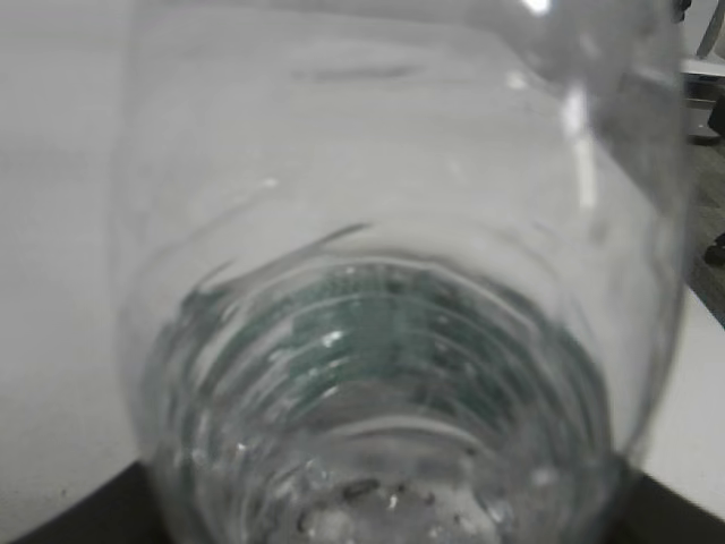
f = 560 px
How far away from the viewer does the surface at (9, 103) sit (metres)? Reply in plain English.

The z-distance from the camera to the surface at (9, 103) is 0.338 m.

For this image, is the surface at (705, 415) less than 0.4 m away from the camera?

yes

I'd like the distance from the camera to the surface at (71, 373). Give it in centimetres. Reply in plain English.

Looking through the camera, the surface at (71, 373) is about 18.3 cm away.

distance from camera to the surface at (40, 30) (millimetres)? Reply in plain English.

Measured from the camera, the surface at (40, 30) is 449 mm away.

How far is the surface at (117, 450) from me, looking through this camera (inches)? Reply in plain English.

Along the camera's viewing axis, the surface at (117, 450) is 6.4 in out.

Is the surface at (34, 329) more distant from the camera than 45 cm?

no

